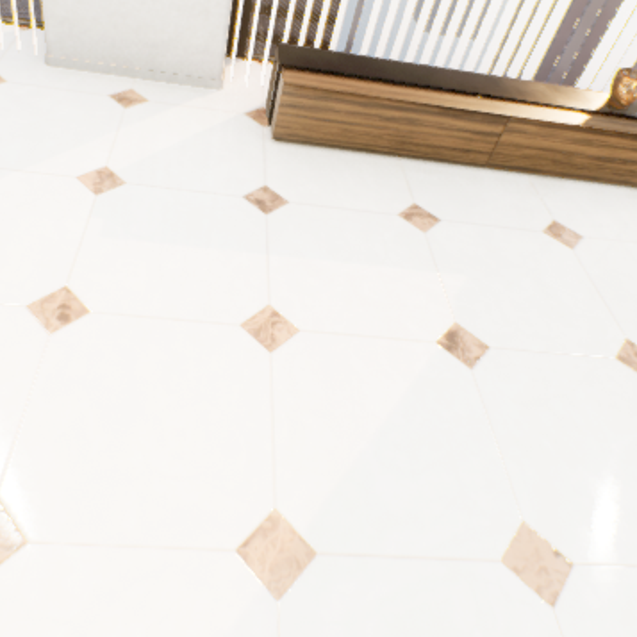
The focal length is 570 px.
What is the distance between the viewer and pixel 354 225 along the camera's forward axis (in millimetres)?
2615

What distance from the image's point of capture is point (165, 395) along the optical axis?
185 centimetres

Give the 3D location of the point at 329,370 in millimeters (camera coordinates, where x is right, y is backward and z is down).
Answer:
(29, -2070, 166)

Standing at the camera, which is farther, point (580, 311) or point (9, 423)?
point (580, 311)

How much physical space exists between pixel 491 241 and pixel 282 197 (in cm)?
101

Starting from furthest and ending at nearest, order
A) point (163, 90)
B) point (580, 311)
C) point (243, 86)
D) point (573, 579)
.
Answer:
1. point (243, 86)
2. point (163, 90)
3. point (580, 311)
4. point (573, 579)

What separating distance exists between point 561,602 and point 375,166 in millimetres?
1995

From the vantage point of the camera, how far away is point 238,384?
6.38 feet

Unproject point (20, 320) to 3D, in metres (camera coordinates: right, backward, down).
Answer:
(-1.01, -1.89, 0.00)

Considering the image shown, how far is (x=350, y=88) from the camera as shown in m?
2.76

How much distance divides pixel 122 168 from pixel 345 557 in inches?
72.1

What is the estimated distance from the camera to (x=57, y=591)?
147 cm

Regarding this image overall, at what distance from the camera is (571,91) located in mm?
3254

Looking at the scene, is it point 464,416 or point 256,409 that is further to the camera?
point 464,416

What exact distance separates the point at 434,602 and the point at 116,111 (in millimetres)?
2514

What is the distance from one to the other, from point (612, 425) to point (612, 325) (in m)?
0.53

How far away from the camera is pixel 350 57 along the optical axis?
116 inches

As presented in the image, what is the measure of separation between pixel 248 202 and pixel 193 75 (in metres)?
1.09

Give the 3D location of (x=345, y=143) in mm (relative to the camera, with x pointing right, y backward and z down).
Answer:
(140, -2958, -940)

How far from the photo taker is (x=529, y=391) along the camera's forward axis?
2.22m

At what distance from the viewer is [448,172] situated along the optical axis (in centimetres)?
309

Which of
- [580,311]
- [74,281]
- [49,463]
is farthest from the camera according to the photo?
[580,311]
